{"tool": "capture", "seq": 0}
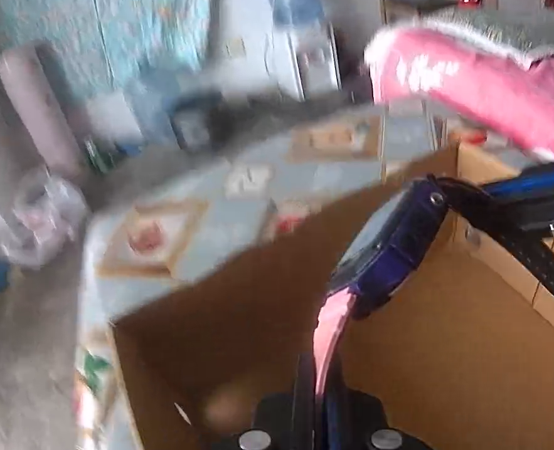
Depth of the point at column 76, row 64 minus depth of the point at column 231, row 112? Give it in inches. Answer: Roughly -14.6 inches
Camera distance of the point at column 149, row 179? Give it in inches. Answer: Roughly 62.2 inches
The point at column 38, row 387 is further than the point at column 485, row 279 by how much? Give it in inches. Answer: Roughly 23.3 inches
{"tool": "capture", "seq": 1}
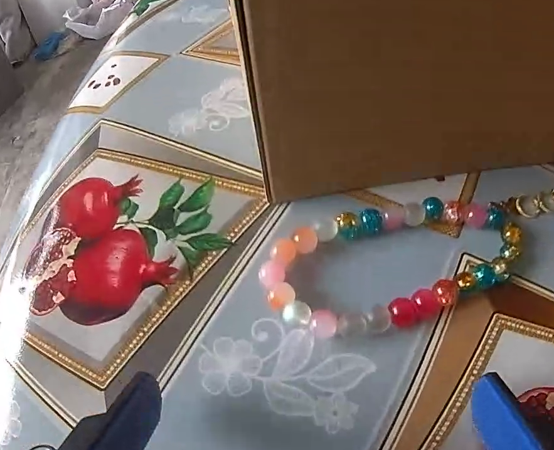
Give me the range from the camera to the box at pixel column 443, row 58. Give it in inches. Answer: Roughly 4.6 inches
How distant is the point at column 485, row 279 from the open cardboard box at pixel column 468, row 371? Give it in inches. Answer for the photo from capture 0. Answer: Roughly 3.6 inches
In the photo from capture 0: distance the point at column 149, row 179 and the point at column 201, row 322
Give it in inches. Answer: Roughly 56.8 inches
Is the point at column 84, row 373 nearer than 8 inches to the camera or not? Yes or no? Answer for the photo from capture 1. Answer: Yes
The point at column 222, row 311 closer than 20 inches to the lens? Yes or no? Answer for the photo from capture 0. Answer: Yes
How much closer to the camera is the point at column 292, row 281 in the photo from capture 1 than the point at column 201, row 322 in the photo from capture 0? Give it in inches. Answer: 4.3 inches
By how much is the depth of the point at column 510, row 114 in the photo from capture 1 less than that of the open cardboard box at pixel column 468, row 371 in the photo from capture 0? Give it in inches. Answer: 3.7 inches
